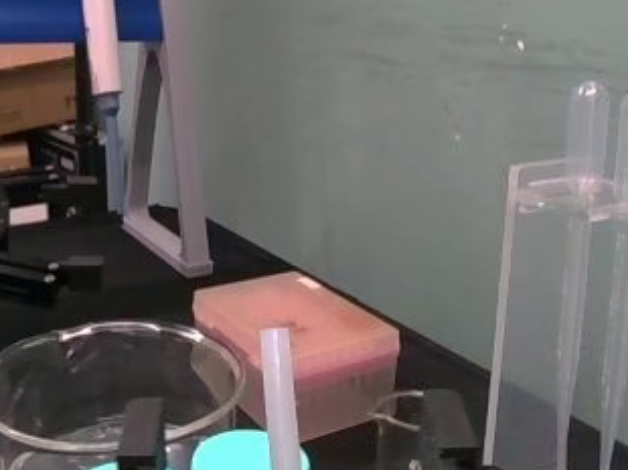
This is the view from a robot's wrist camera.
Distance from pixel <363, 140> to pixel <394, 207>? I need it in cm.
approximately 10.0 cm
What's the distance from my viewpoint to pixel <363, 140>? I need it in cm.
approximately 107.1 cm
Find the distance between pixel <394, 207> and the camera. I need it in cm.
approximately 104.6 cm
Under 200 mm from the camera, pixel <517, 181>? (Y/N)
N
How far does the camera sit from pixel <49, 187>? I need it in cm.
approximately 47.0 cm
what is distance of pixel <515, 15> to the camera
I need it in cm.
approximately 82.5 cm
